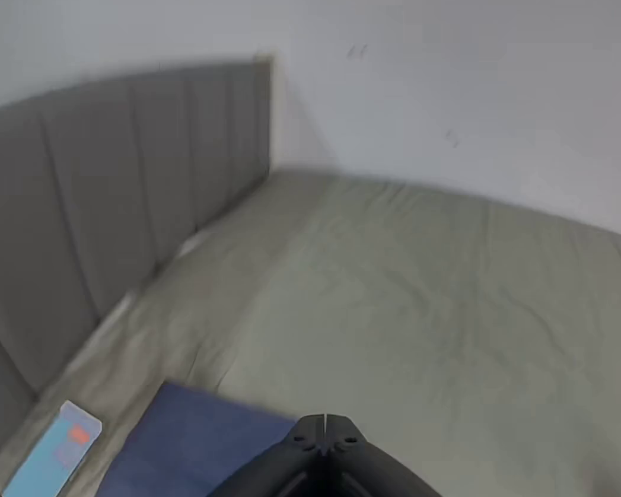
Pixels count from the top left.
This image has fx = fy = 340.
Point to the bed.
x=465, y=310
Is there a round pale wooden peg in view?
No
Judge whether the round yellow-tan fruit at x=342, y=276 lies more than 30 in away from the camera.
This photo doesn't show any round yellow-tan fruit.
